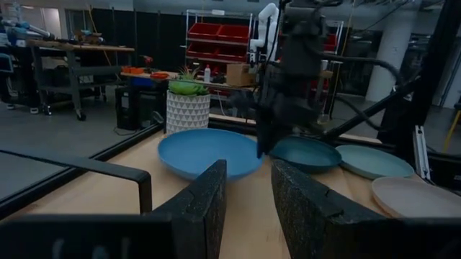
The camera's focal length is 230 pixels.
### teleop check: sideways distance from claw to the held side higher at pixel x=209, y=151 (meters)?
0.061 meters left

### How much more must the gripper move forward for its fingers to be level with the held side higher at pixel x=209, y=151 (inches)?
about 14.3 inches

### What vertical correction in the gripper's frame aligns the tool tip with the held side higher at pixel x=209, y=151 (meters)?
0.158 meters down

